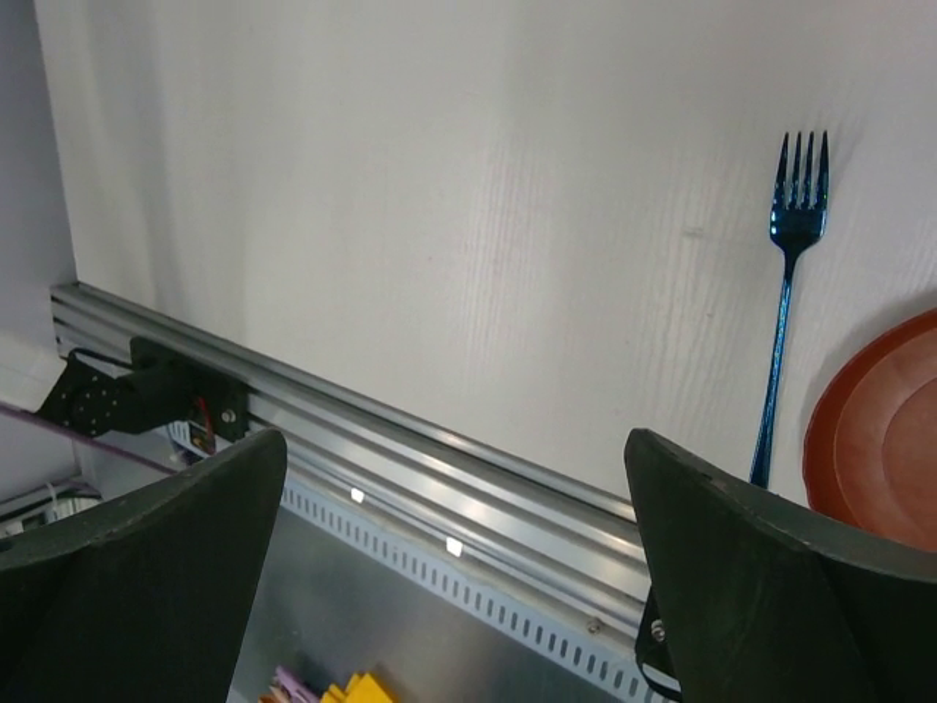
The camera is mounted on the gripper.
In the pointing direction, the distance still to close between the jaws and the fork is 147 millimetres.
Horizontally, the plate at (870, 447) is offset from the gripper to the right.
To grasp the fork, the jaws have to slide right.
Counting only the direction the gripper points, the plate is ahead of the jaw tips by 68 millimetres.
